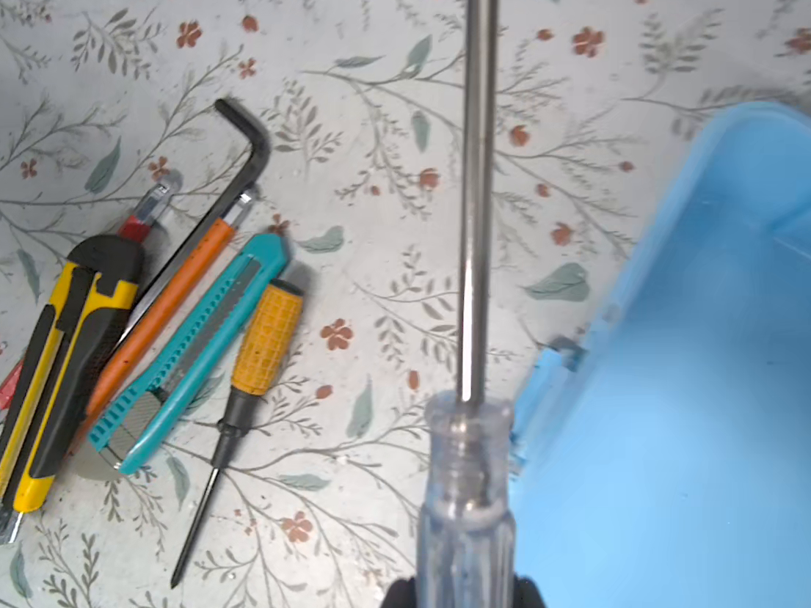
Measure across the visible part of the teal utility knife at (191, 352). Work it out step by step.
Physical size ~ 14.2 cm
Edges: (107, 460), (281, 239)
Apparent size = sqrt((281 - 107)**2 + (460 - 239)**2) = 281 px
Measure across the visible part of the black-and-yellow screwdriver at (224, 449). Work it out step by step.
Physical size ~ 16.4 cm
Edges: (172, 586), (288, 283)
Apparent size = sqrt((288 - 172)**2 + (586 - 283)**2) = 324 px
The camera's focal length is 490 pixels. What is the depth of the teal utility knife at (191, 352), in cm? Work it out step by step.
Depth = focal length * physical size / apparent size = 490 * 14.2 / 281 = 24.8 cm
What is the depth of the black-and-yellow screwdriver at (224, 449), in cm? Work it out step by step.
Depth = focal length * physical size / apparent size = 490 * 16.4 / 324 = 24.8 cm
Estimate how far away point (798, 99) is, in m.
0.250
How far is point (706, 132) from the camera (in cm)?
18.3
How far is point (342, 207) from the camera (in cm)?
27.4
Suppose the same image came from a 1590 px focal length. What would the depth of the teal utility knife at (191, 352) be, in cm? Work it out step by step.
Depth = focal length * physical size / apparent size = 1590 * 14.2 / 281 = 80.3 cm
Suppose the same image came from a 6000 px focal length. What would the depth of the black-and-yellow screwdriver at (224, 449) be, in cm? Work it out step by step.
Depth = focal length * physical size / apparent size = 6000 * 16.4 / 324 = 303.7 cm
